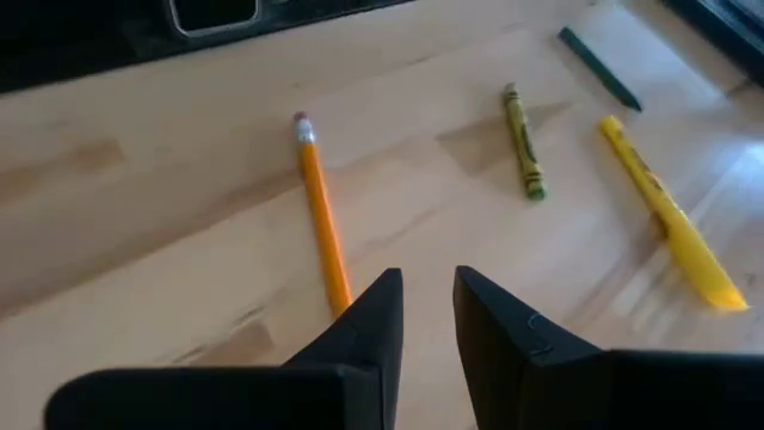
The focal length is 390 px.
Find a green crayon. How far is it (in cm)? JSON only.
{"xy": [523, 141], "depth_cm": 23.1}
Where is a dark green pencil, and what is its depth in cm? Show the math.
Pixel: (602, 69)
Edge pixels: (561, 29), (639, 112)
Apparent span = √((639 − 561)² + (112 − 29)²) = 114 px
Actual span ≈ 8.9 cm
Distance = focal length × actual span ÷ apparent span = 390 × 8.9 ÷ 114 = 30.4 cm
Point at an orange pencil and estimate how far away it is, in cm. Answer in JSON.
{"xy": [319, 204], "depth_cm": 17.3}
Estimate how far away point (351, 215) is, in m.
0.178
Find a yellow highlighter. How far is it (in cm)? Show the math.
Pixel: (669, 223)
Edge pixels: (601, 121), (729, 309)
Apparent span = √((729 − 601)² + (309 − 121)²) = 227 px
Actual span ≈ 13.5 cm
Distance = focal length × actual span ÷ apparent span = 390 × 13.5 ÷ 227 = 23.2 cm
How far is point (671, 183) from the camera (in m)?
0.264
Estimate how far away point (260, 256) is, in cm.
15.7
